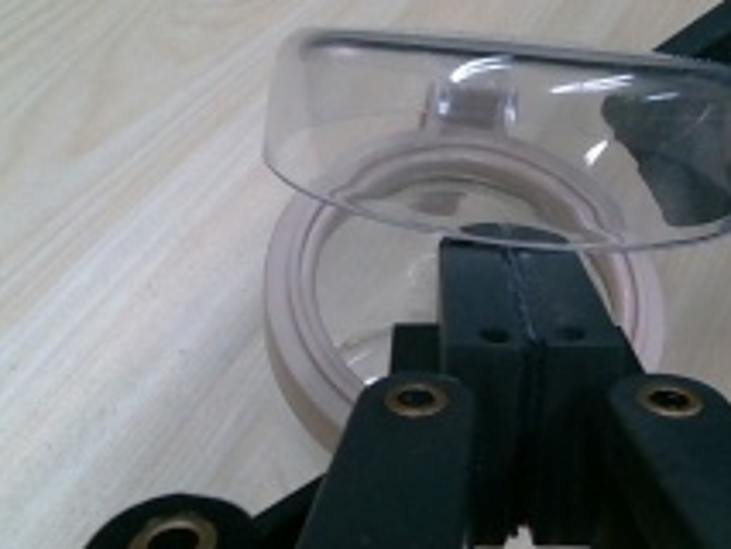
Relative to the camera, point (554, 403) sits at a depth of 3.2 in.
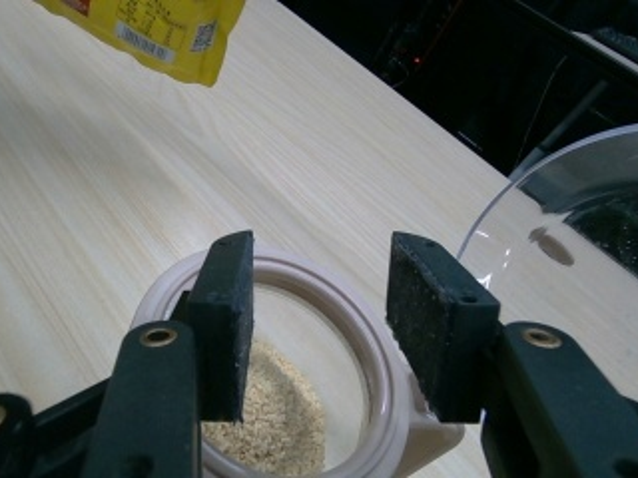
Relative to the camera, point (246, 50) sits at a depth of 19.1 in.
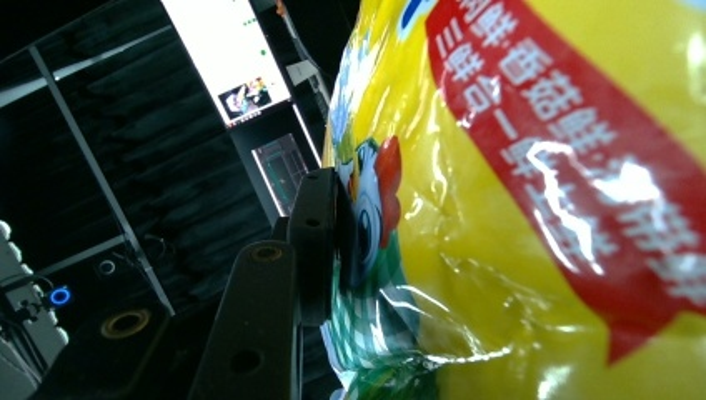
Relative to the camera, point (129, 117) sits at a depth of 123.2 in.
